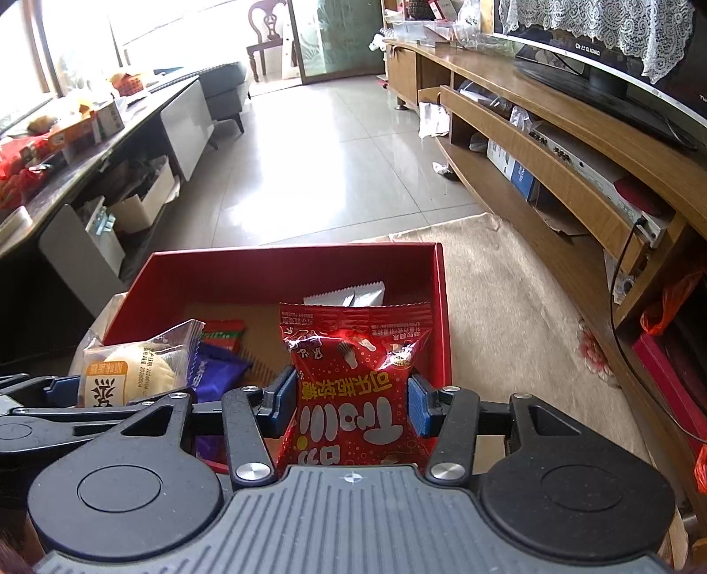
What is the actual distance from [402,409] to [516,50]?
1215 mm

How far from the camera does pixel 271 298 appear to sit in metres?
0.309

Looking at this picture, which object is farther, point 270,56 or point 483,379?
point 270,56

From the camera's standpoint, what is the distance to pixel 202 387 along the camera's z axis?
23.7cm

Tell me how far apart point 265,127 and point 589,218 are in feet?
5.167

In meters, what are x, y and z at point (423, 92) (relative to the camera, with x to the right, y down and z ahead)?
(0.241, -0.700, 0.944)

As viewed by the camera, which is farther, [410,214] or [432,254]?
[410,214]

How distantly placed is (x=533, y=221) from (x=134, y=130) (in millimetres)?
952

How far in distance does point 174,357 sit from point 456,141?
0.922m

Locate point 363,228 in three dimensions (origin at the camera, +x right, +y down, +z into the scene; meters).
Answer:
(0.026, -0.176, 0.827)

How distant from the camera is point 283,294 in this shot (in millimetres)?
303

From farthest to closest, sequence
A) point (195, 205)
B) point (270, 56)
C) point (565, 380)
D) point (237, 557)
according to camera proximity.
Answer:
1. point (270, 56)
2. point (195, 205)
3. point (565, 380)
4. point (237, 557)

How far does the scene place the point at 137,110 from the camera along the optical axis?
80.7 centimetres

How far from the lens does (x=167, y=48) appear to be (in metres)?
2.187

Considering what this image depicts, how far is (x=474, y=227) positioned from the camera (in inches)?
13.70

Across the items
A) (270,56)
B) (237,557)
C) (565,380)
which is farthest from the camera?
(270,56)

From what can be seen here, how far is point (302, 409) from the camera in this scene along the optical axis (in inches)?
4.83

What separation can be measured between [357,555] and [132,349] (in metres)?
0.162

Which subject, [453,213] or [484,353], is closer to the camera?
[484,353]

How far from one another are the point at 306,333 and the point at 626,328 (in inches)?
20.07

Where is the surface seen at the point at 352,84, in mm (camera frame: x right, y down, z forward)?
(-5, -1491, 1955)

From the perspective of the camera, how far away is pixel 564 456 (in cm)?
5.4

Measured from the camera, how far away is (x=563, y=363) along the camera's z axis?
237 millimetres
